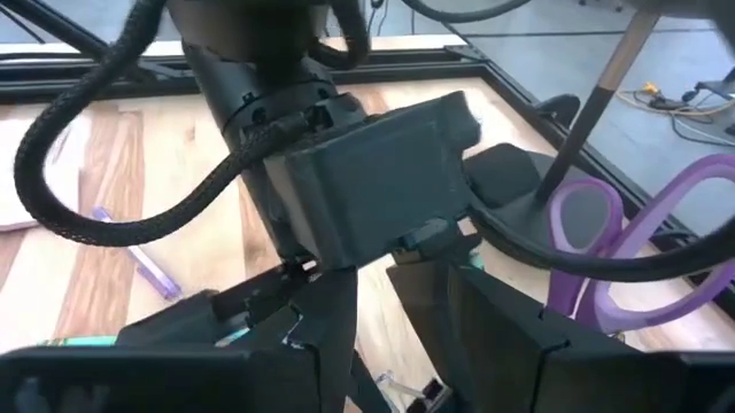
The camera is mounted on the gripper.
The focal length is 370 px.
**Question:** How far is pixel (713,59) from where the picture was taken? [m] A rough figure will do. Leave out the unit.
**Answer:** 3.04

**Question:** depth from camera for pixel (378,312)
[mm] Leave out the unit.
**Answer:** 297

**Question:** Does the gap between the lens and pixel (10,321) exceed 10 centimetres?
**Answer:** yep

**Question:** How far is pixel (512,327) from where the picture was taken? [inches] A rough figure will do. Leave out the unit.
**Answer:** 3

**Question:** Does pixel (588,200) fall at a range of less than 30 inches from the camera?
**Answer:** yep

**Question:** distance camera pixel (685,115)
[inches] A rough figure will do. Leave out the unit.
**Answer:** 96

